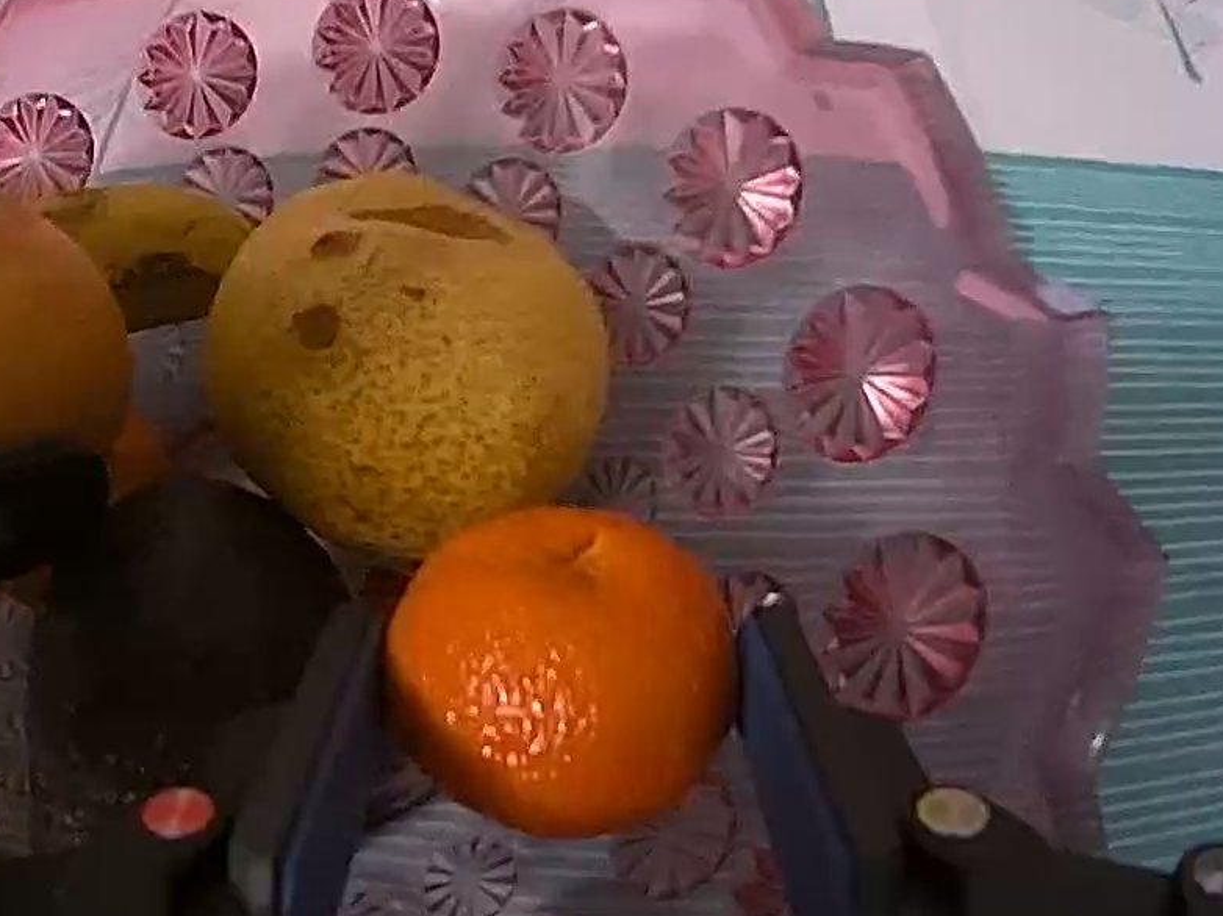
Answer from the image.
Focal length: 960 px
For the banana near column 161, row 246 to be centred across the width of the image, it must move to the right.
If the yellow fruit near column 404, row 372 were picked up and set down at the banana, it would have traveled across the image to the left.
